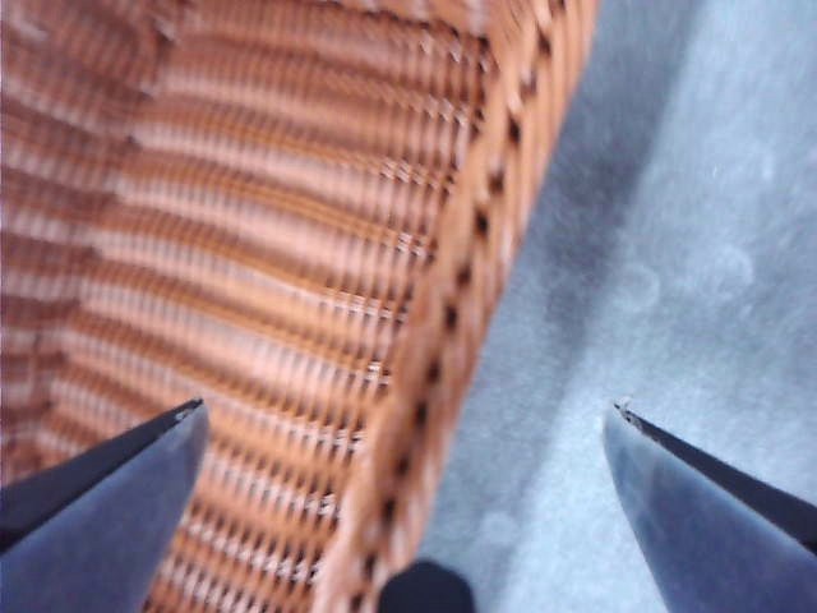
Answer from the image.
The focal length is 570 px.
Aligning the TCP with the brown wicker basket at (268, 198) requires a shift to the left.
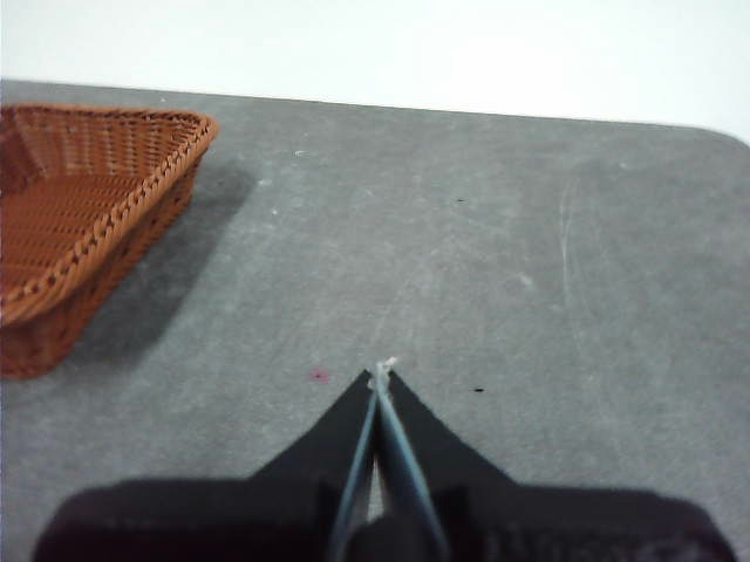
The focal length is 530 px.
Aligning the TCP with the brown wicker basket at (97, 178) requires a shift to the left.
